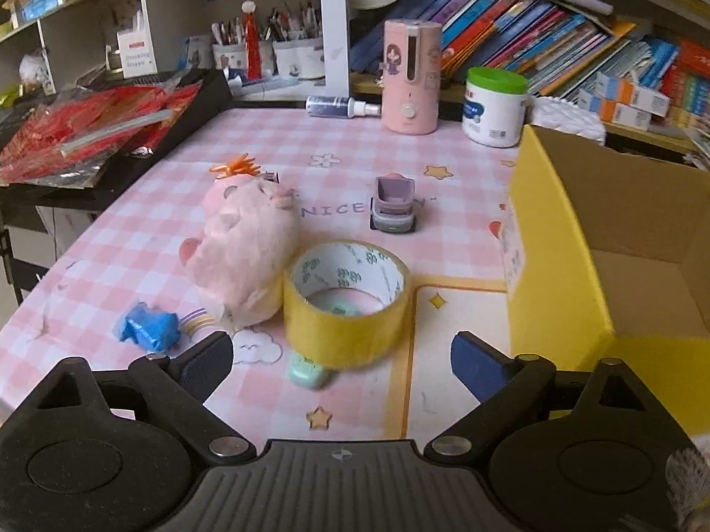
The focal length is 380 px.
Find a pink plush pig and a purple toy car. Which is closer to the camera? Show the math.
Pink plush pig: at (241, 244), depth ~ 23.7 cm
Purple toy car: at (392, 208), depth ~ 33.8 cm
Compare the depths: 23.7 < 33.8
Closer to the camera: pink plush pig
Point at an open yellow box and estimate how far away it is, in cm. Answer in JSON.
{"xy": [633, 274], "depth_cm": 29.7}
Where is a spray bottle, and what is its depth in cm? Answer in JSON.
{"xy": [341, 105], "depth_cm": 57.2}
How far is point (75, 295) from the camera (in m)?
0.302
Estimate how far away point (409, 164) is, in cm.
46.3
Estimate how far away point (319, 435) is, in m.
0.212
